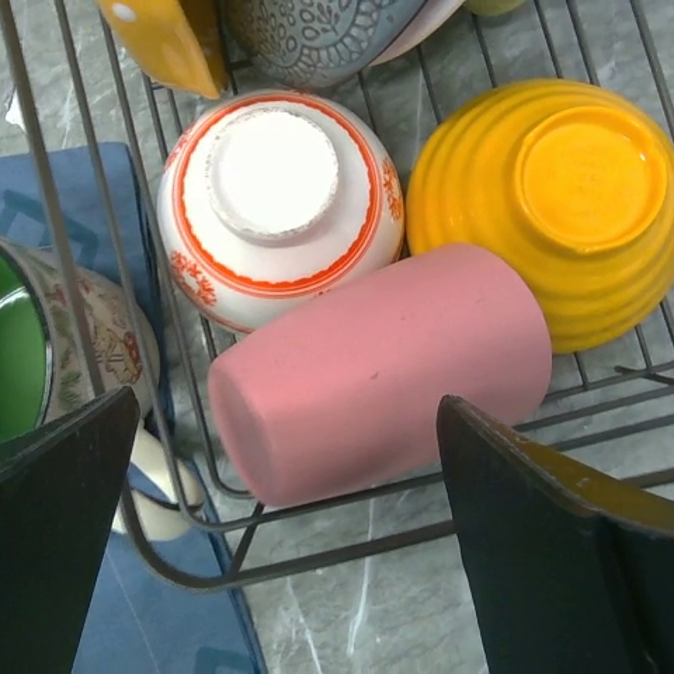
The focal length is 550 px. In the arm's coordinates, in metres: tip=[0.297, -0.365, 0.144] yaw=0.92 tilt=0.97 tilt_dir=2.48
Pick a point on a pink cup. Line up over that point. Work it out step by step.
Pink cup: pixel (326, 399)
Spot straight below the gripper: (286, 404)
Error right in the picture ≈ 0.012 m
Error up in the picture ≈ 0.003 m
Picture right, in the arm's axes = (cos(yaw), sin(yaw)) = (cos(0.92), sin(0.92)) = (0.606, 0.796)
Picture up, in the arm's axes = (-sin(yaw), cos(yaw)) = (-0.796, 0.606)
Move = error right · picture right + error up · picture up = 0.012 · (0.606, 0.796) + 0.003 · (-0.796, 0.606) = (0.005, 0.011) m
Target = tip + move = (0.297, -0.365) + (0.005, 0.011) = (0.302, -0.354) m
Length of the move = √(0.005² + 0.011²) = 0.012 m
Lined up to begin with (within 0.02 m)? 0.012 < 0.02, so yes
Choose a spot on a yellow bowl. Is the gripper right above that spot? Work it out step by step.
Yellow bowl: pixel (551, 174)
Spot straight below the gripper: (286, 404)
Error right in the picture ≈ 0.098 m
Error up in the picture ≈ 0.087 m
Picture right, in the arm's axes = (cos(yaw), sin(yaw)) = (cos(0.92), sin(0.92)) = (0.606, 0.796)
Picture up, in the arm's axes = (-sin(yaw), cos(yaw)) = (-0.796, 0.606)
Move = error right · picture right + error up · picture up = 0.098 · (0.606, 0.796) + 0.087 · (-0.796, 0.606) = (-0.010, 0.131) m
Target = tip + move = (0.297, -0.365) + (-0.010, 0.131) = (0.287, -0.234) m
Length of the move = √((-0.010)² + 0.131²) = 0.131 m
Lined up (within 0.02 m)? 0.131 ≥ 0.02, so no
